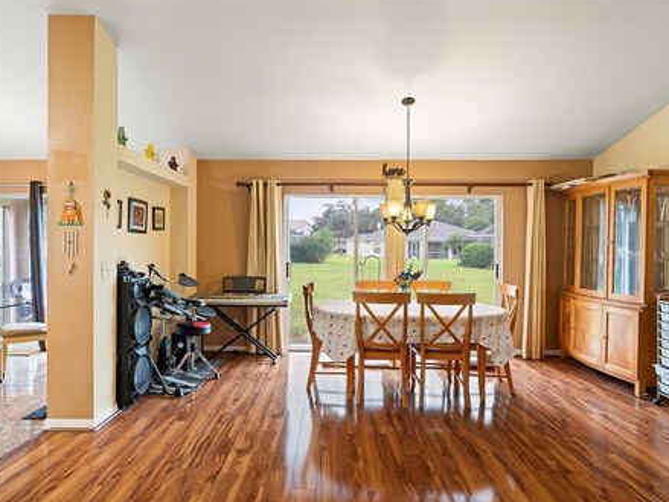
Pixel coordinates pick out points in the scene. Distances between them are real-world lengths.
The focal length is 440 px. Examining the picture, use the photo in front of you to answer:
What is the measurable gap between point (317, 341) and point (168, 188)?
8.16 ft

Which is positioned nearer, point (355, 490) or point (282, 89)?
point (355, 490)

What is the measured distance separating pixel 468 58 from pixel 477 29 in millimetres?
326

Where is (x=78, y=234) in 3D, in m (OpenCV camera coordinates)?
(-1.71, -0.11, 2.86)

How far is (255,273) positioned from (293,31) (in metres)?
2.79

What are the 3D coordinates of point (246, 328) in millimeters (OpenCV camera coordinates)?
(-1043, 906, 5124)

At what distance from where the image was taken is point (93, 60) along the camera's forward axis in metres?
2.84

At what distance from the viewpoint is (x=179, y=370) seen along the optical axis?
423 centimetres

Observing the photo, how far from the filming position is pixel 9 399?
3.41 meters

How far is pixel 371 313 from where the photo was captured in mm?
3433

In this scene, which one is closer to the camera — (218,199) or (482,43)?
(482,43)

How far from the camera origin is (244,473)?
240 cm

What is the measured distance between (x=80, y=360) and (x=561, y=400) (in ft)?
12.0

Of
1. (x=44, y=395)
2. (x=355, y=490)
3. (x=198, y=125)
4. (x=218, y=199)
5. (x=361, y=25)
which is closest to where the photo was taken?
(x=355, y=490)

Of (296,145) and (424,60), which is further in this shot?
(296,145)

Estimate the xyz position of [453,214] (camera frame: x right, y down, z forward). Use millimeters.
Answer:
(1427, -446, 5372)

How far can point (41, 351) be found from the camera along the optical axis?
16.0 ft

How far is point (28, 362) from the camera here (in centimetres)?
446

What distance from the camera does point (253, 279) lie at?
16.3 feet

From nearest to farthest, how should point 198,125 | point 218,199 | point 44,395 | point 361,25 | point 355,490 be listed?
point 355,490
point 361,25
point 44,395
point 198,125
point 218,199

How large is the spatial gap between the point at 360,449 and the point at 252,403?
3.61 feet

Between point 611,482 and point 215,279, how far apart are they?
4.12 metres

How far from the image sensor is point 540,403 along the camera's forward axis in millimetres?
3599
